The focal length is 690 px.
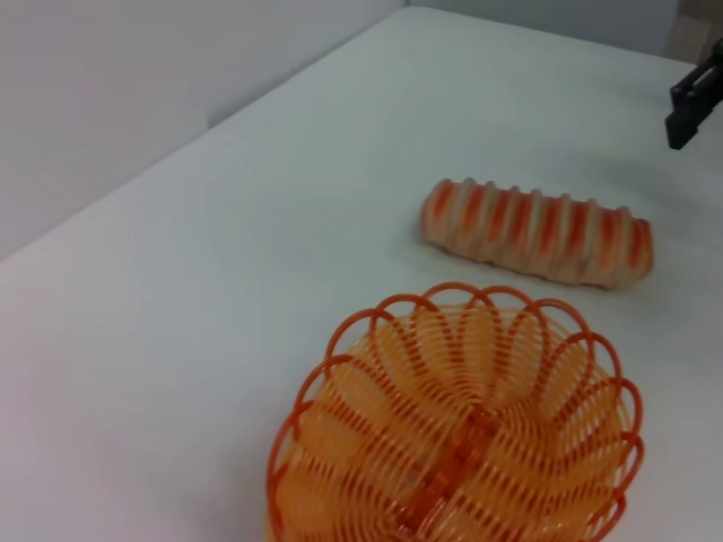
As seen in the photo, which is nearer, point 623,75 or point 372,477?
point 372,477

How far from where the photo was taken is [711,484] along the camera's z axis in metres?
0.31

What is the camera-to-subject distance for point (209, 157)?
51.6 centimetres

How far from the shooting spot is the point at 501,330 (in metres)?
0.34

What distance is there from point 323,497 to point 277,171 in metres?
0.28

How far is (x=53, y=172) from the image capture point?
423mm

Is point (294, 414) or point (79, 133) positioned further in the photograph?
point (79, 133)

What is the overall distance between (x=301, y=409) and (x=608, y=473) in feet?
0.41

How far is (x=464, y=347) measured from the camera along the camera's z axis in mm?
341

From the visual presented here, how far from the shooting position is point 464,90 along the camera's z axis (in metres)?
0.63

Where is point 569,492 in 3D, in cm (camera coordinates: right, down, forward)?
(8.8, 8.9, 28.2)

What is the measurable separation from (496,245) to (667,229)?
0.456ft

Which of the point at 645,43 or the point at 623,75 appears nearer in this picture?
the point at 623,75

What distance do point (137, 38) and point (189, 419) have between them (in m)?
0.26

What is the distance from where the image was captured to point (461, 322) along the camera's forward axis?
340mm

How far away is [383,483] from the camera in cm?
29.4

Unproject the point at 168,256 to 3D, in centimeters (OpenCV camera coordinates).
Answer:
(-11.3, -1.1, 42.2)
